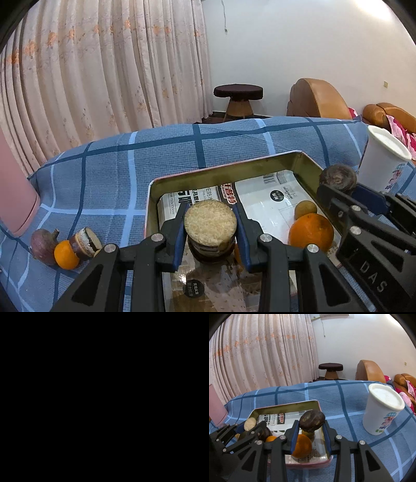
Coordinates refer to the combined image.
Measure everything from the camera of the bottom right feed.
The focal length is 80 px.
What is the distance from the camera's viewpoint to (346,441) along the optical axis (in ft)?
0.218

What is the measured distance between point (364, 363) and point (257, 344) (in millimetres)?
1593

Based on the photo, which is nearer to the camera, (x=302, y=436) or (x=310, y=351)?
(x=302, y=436)

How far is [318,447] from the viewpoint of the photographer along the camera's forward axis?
0.140 meters

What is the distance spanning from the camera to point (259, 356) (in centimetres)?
83.6

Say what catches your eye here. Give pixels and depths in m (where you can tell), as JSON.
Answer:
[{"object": "dark brown round fruit", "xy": [312, 420], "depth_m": 0.105}, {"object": "white lidded cup", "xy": [382, 412]}, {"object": "orange", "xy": [302, 446], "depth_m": 0.116}]

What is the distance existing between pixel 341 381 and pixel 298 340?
180.4 centimetres

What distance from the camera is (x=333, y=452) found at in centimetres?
6.2

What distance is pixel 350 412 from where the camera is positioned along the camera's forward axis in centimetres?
20.4

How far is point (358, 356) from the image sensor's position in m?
1.593

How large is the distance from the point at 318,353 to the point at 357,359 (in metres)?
1.170

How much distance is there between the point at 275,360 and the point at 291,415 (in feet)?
4.042

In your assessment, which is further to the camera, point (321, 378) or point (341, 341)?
point (321, 378)

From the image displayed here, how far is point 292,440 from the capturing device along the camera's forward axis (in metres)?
0.074

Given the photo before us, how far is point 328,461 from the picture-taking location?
0.082 meters

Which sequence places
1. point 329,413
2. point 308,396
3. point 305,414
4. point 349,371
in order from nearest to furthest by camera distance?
1. point 305,414
2. point 329,413
3. point 308,396
4. point 349,371

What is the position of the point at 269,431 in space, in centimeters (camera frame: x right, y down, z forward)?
(-9.8, 6.9, 16.7)

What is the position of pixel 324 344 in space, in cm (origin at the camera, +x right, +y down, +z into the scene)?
(43.3, -169.0, 183.7)
